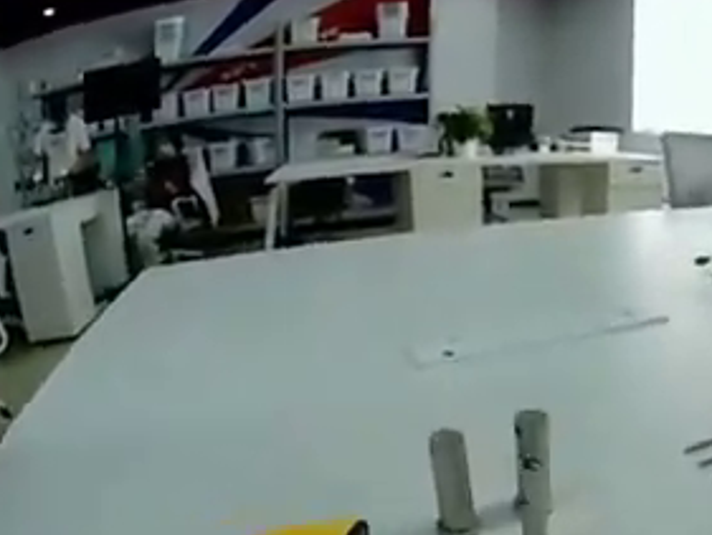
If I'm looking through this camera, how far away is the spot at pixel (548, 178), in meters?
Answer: It's about 3.892 m away.
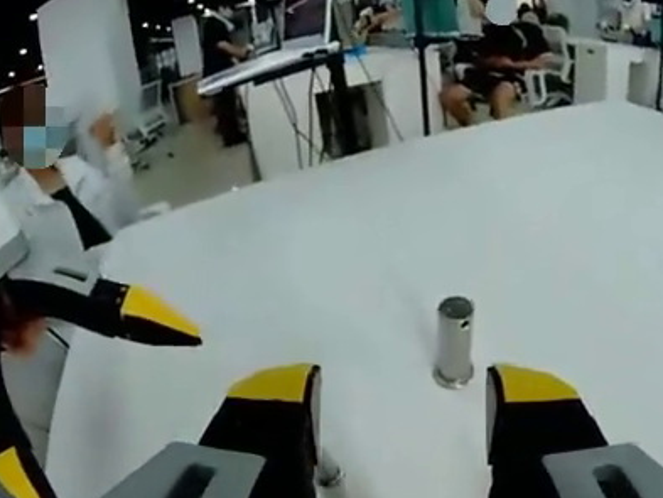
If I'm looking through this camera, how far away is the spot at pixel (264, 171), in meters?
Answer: It's about 2.080 m away.
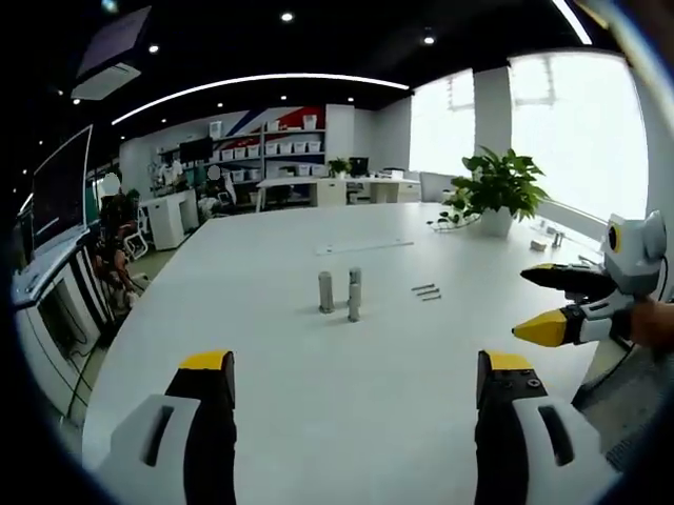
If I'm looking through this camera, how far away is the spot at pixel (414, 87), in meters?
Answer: It's about 3.504 m away.
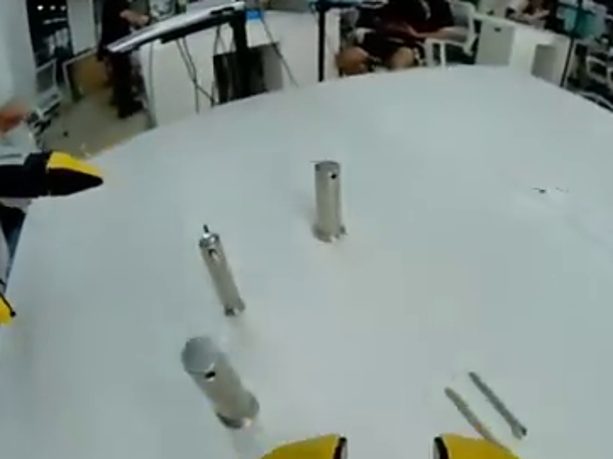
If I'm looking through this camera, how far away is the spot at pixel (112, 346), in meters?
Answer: It's about 0.231 m away.
